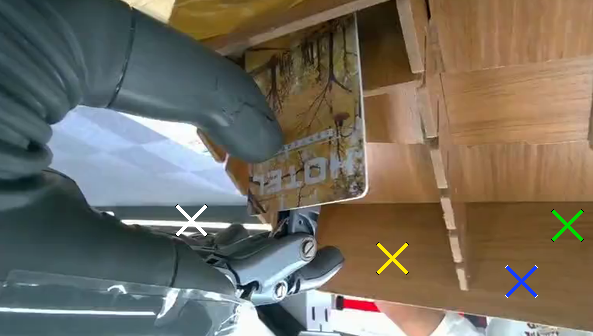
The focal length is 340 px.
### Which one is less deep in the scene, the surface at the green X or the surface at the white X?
the surface at the green X

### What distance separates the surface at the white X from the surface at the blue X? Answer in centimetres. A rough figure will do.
430 cm

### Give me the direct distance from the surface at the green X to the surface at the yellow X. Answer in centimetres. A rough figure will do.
9 cm

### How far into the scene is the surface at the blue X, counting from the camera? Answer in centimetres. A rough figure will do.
18 cm

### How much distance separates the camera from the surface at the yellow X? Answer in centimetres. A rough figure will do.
22 cm

